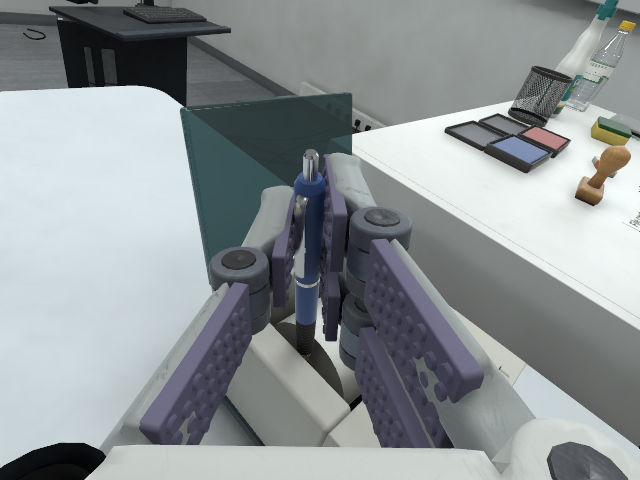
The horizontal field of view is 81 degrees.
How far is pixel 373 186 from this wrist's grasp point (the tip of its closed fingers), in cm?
34.7

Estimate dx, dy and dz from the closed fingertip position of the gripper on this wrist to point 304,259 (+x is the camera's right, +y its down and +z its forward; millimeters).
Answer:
(-2, 10, 1)

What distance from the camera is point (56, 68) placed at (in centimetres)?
242.3

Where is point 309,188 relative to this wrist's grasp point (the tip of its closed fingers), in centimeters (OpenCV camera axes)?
(0.1, -1.2, -1.9)

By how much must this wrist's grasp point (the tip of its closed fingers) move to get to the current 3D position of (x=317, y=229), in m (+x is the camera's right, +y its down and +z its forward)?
(0.003, 0.000, -0.006)

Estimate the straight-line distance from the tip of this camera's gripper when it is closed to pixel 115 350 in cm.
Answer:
19.7

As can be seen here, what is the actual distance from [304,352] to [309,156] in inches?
4.70

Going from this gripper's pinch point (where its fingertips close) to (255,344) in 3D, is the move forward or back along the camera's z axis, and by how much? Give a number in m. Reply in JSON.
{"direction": "forward", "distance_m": 0.055}

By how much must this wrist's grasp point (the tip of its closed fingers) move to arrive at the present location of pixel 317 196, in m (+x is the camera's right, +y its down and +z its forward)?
(0.003, -0.010, -0.017)

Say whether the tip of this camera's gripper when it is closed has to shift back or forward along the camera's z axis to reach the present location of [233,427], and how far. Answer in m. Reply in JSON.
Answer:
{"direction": "forward", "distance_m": 0.101}

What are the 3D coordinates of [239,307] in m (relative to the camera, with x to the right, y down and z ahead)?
(-0.018, 0.015, 0.084)

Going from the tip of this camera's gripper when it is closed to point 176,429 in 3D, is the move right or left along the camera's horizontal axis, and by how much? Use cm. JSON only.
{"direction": "left", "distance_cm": 2.0}

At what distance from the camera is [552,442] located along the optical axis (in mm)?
42

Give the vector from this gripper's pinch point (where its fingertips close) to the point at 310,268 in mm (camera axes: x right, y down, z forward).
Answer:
(0, 14, 9)

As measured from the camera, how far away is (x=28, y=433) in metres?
0.205

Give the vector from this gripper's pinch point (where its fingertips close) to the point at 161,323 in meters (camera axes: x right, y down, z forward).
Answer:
(-0.113, 0.065, 0.146)

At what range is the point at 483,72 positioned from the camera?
191.9cm

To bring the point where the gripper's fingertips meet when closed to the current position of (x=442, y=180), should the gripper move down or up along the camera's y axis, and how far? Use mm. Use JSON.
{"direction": "up", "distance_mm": 70}
